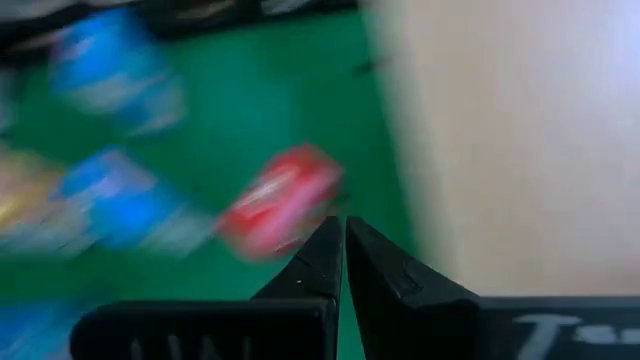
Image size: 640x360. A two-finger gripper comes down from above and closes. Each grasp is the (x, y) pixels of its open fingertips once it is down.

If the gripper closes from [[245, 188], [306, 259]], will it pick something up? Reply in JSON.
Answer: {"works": true}

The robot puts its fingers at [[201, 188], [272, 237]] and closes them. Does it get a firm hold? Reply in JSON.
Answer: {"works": false, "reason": "finger_hits_object"}

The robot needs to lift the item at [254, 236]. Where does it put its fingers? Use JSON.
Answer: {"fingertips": [[248, 178], [329, 237]]}

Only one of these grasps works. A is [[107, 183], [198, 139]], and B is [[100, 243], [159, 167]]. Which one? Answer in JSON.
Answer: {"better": "B", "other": "finger_hits_object"}

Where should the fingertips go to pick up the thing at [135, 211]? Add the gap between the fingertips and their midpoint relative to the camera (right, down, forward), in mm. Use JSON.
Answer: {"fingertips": [[103, 235], [153, 170]], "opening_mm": 65, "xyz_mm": [-158, 20, 270]}

